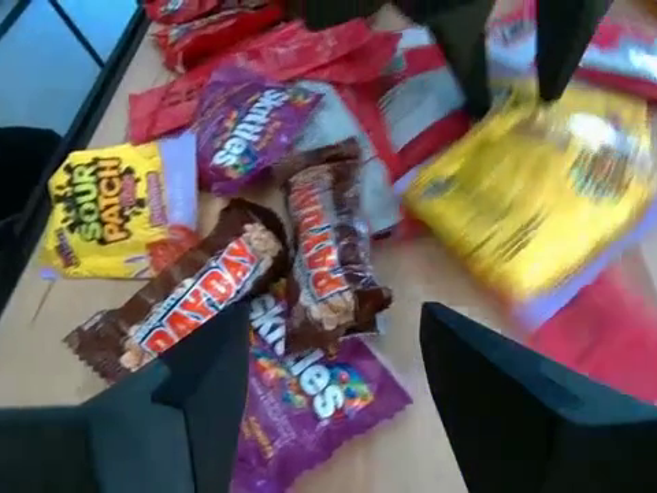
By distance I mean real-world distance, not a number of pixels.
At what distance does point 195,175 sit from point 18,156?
145mm

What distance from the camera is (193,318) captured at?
15.9 centimetres

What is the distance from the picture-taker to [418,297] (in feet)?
0.589

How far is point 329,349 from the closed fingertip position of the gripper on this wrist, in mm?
50

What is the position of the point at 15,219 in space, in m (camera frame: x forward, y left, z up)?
(0.216, 0.160, 0.014)

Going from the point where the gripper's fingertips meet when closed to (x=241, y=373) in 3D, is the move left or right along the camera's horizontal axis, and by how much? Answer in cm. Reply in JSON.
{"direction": "left", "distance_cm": 2.2}

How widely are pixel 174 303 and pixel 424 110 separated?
0.512 feet

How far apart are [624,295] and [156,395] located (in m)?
0.176

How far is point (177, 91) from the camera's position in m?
0.265

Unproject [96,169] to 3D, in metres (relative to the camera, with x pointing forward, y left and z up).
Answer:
(0.203, 0.110, 0.037)

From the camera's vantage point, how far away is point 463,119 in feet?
0.740

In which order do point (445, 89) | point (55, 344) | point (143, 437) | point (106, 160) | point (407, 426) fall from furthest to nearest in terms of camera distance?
point (445, 89), point (106, 160), point (55, 344), point (407, 426), point (143, 437)

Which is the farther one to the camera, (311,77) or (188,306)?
(311,77)

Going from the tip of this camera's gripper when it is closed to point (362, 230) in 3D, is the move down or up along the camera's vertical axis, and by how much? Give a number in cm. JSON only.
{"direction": "up", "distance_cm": 2.5}

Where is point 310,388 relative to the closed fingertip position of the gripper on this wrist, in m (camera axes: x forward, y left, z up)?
(0.041, 0.011, -0.029)

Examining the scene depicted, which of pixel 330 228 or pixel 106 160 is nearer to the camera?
pixel 330 228

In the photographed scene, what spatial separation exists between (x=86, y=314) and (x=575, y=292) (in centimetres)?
20.0

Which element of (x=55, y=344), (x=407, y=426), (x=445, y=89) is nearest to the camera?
(x=407, y=426)

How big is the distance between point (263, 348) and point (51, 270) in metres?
0.117

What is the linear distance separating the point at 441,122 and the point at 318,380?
144 millimetres

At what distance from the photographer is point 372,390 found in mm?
154

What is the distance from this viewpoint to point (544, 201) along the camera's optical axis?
18.7 cm

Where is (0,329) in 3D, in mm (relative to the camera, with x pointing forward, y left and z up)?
(184, 144, -36)

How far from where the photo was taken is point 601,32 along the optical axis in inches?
10.08

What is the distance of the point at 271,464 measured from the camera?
0.453ft

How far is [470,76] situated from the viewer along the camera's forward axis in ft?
0.658

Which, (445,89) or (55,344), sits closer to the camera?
(55,344)
